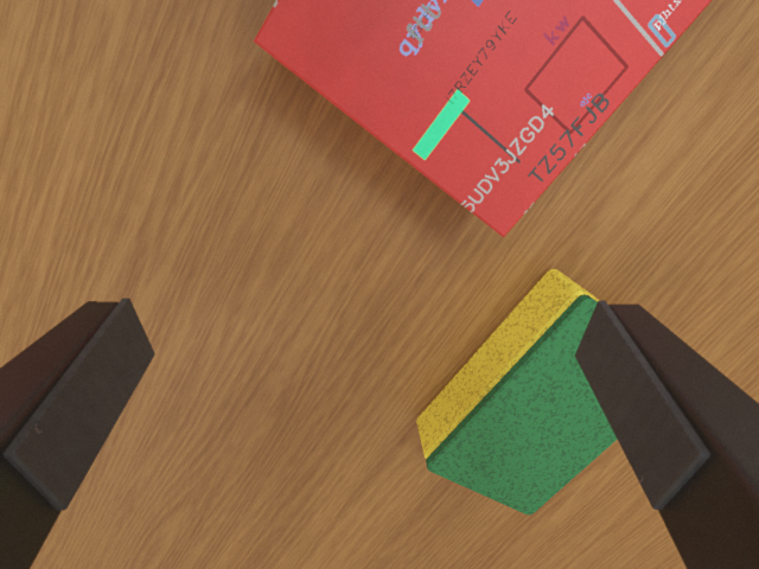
How far forward is the sponge at column 521, row 404, measured from the fingertips along where the gripper points?
1. 2.2 inches
2. 3.9 inches
=> 1
How far forward is point column 388, row 307, measured from the fingertips along where the gripper points?
1. 1.7 inches
2. 0.8 inches
3. 3.6 inches
4. 7.8 inches
=> 3
How far forward is point column 528, row 465, measured from the fingertips along where the gripper points?
1. 1.9 inches
2. 0.9 inches
=> 1
How far forward is point column 406, row 293, measured from the fingertips along where the gripper points?
1. 3.7 inches
2. 2.2 inches
=> 1
Side offset from my fingertips to the sponge at column 521, row 404?
1. 2.7 inches to the right
2. 2.7 inches to the left
=> 1
Please say if point column 528, row 465 is on the left or right of the tool.
1. right
2. left
=> 1
By how much, and which way, is point column 406, row 293 off to the side of the gripper, in inches?
=> 0.6 inches to the right.
